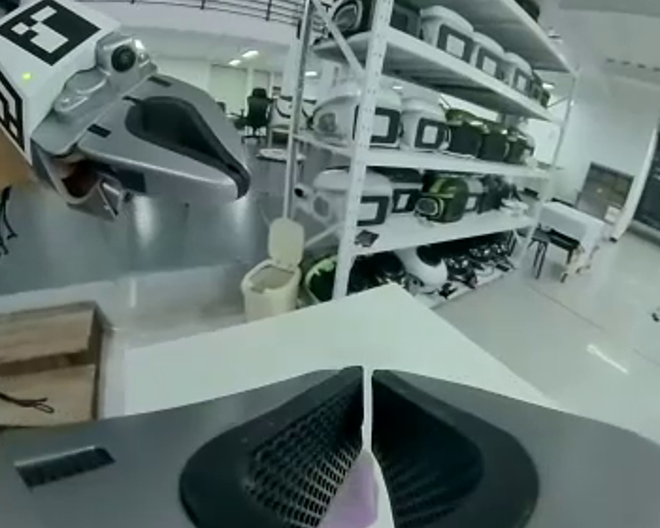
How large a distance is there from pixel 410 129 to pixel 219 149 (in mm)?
1164

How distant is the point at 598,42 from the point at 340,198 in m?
4.254

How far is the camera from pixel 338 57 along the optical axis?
116.4cm

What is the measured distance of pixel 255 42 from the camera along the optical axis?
548.5 cm

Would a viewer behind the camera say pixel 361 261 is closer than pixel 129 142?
No

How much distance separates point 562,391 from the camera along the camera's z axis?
1298mm

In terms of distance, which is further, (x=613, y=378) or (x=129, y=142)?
(x=613, y=378)

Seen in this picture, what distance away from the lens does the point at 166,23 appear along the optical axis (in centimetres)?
433.0

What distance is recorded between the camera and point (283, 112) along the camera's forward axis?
5.718m

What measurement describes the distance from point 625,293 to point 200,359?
12.879ft

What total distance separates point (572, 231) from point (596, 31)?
2.561m

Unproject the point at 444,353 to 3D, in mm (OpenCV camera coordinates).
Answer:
(214, 176, 513)

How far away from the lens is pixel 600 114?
3271 mm

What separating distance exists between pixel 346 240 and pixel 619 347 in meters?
2.354

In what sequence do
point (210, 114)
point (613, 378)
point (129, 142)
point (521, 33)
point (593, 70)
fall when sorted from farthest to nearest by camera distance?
1. point (593, 70)
2. point (613, 378)
3. point (521, 33)
4. point (210, 114)
5. point (129, 142)

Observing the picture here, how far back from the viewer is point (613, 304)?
6.732ft

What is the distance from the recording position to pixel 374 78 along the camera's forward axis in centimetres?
78.4

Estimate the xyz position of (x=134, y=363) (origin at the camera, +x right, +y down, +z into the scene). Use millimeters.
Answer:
(-324, 169, 429)

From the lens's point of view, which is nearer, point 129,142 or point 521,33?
point 129,142

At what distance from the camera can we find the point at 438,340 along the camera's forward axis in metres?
0.543

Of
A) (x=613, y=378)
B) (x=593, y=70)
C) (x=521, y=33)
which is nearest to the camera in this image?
(x=521, y=33)

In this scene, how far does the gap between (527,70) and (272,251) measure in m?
1.805

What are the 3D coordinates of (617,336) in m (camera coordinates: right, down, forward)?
(2.328, 0.690, 1.660)
